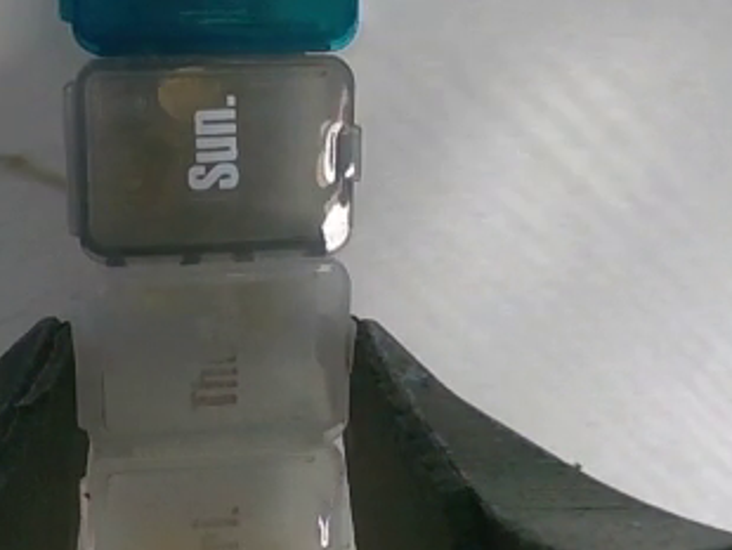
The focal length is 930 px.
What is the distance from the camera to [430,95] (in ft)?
0.494

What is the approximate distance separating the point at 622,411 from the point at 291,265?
7.4 centimetres

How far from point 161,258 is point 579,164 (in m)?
0.073

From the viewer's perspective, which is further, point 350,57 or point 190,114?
point 350,57

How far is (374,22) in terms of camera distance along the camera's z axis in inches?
5.73

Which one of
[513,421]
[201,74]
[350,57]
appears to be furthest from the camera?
[513,421]

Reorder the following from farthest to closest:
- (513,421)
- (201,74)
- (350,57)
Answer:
(513,421)
(350,57)
(201,74)

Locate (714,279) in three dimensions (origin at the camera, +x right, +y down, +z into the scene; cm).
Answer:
(5.9, 0.0, 16.9)

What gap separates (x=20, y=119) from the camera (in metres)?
0.138

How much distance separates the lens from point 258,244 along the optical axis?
0.419 feet

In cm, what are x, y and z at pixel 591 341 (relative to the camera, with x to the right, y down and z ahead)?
(3.8, 1.1, 16.8)

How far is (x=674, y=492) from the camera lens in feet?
0.589

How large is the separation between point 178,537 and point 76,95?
66 mm

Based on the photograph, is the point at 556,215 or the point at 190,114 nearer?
the point at 190,114

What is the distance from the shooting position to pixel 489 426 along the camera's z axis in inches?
4.03

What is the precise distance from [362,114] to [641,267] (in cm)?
5.5

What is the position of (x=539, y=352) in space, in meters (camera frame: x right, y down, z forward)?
(0.029, 0.013, 0.167)

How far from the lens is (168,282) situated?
128 millimetres

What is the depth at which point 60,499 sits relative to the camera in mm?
116

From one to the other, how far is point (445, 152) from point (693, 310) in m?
0.053

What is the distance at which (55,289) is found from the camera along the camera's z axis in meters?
0.147

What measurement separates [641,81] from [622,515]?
0.317 feet

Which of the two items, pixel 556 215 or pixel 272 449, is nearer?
pixel 272 449
